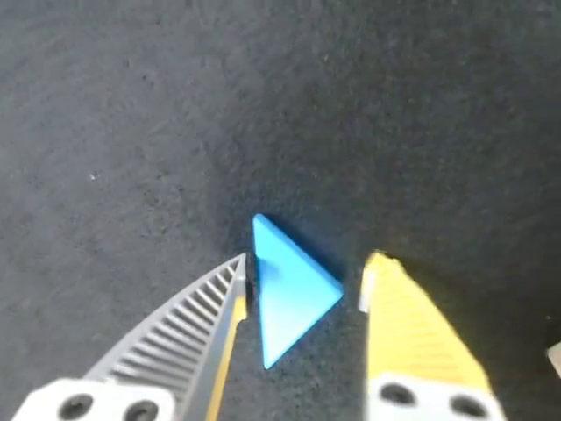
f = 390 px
- Give an estimate of the distance between pixel <412, 352> and the light blue triangle at <287, 287>. In inches, please. Round it.
- 2 inches
- Give an estimate of the distance between pixel <301, 291> and pixel <433, 87>. In inches, please. Round it.
- 3 inches
- Give an estimate of the distance between pixel <557, 209> and pixel <403, 284>. In inches, please. Round it.
- 2 inches
- Along the viewing direction, how far away is pixel <412, 352> (inches)? Round it.
- 3 inches
- Range to the light blue triangle at <287, 287> (inches)? Round it.
- 5 inches
